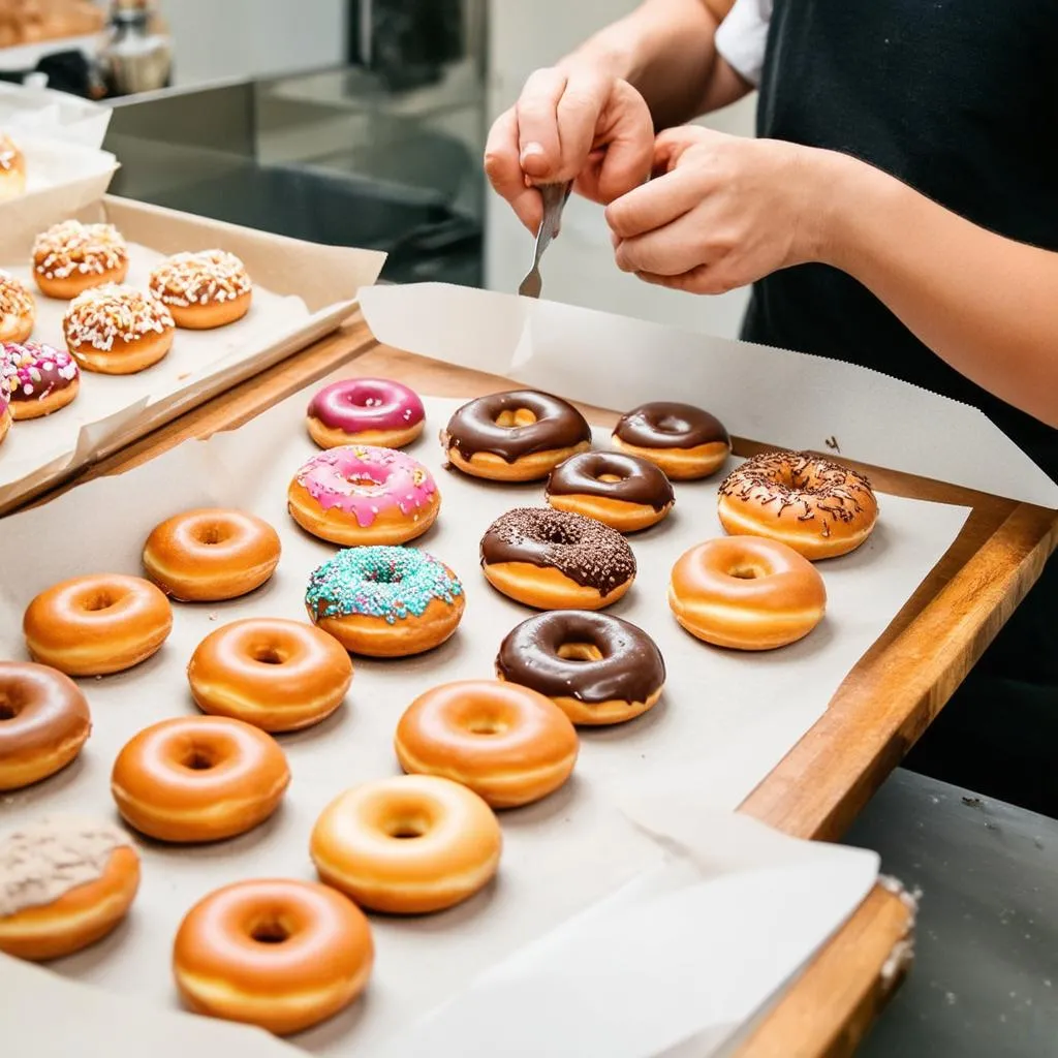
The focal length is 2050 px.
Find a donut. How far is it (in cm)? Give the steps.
Position in the image: (272, 955)
Edges: (173, 959), (373, 948)
Apparent span = √((373 − 173)² + (959 − 948)²) = 200 px
Physical span ≈ 8.6 cm
Depth = focal length × physical span / apparent span = 2050 × 8.6 / 200 = 88.2 cm
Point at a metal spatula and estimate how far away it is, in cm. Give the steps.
Position in the image: (545, 235)
Edges: (527, 297), (559, 184)
Apparent span = √((559 − 527)² + (297 − 184)²) = 117 px
Physical span ≈ 7.1 cm
Depth = focal length × physical span / apparent span = 2050 × 7.1 / 117 = 124.4 cm
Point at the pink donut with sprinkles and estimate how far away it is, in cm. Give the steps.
Position in the image: (364, 496)
Edges: (287, 493), (440, 499)
Apparent span = √((440 − 287)² + (499 − 493)²) = 153 px
Physical span ≈ 8.9 cm
Depth = focal length × physical span / apparent span = 2050 × 8.9 / 153 = 119.2 cm
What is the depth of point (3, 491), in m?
1.143
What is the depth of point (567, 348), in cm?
133.1
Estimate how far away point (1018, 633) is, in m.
1.225
